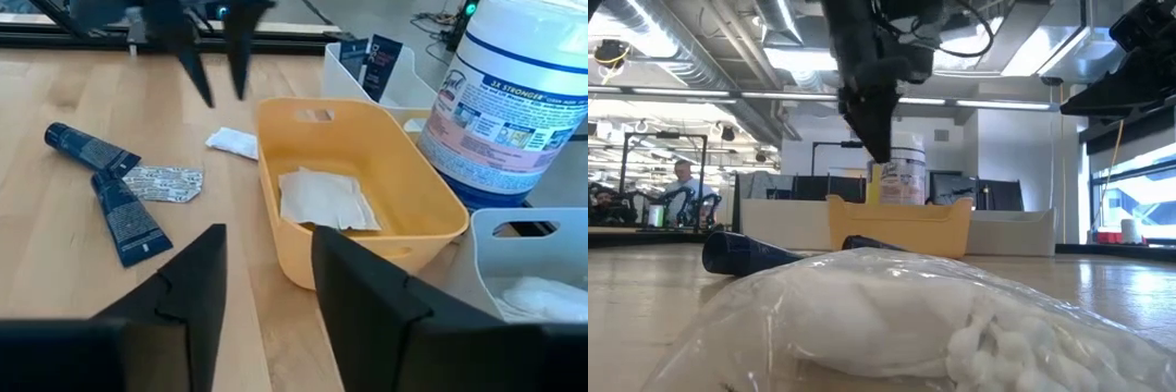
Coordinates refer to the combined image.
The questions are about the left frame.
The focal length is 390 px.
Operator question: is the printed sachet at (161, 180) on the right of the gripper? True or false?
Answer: False
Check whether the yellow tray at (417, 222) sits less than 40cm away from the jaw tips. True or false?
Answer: True
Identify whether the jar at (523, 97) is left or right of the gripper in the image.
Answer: right
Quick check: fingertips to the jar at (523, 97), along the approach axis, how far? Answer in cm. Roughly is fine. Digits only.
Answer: 19
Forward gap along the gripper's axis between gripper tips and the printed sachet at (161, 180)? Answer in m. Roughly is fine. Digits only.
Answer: 0.29
